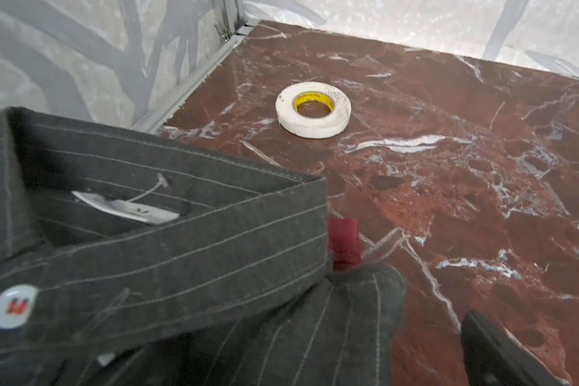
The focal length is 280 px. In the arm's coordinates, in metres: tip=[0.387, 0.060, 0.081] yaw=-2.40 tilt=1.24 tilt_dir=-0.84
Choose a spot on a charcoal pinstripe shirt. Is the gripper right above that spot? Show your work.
Charcoal pinstripe shirt: at (184, 258)
Going straight down, the gripper lands at: (314, 376)
Error right in the picture ≈ -0.045 m
Error up in the picture ≈ 0.016 m
Picture right, in the arm's axes = (cos(yaw), sin(yaw)) = (cos(-2.40), sin(-2.40)) = (-0.737, -0.675)
Picture up, in the arm's axes = (-sin(yaw), cos(yaw)) = (0.675, -0.737)
Move = error right × picture right + error up × picture up = -0.045 × (-0.737, -0.675) + 0.016 × (0.675, -0.737) = (0.044, 0.019) m
Goal = tip + move = (0.387, 0.060) + (0.044, 0.019) = (0.431, 0.079) m
Distance to move = √(0.044² + 0.019²) = 0.048 m
Lined up (within 0.02 m)? 0.048 ≥ 0.02, so no
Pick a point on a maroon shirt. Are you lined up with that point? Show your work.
Maroon shirt: at (344, 243)
Going straight down, the gripper lands at: (314, 376)
Error right in the picture ≈ 0.015 m
Error up in the picture ≈ 0.050 m
Picture right, in the arm's axes = (cos(yaw), sin(yaw)) = (cos(-2.40), sin(-2.40)) = (-0.737, -0.675)
Picture up, in the arm's axes = (-sin(yaw), cos(yaw)) = (0.675, -0.737)
Move = error right × picture right + error up × picture up = 0.015 × (-0.737, -0.675) + 0.050 × (0.675, -0.737) = (0.023, -0.047) m
Goal = tip + move = (0.387, 0.060) + (0.023, -0.047) = (0.410, 0.013) m
Distance to move = √(0.023² + (-0.047)²) = 0.052 m
Lined up (within 0.02 m)? 0.052 ≥ 0.02, so no
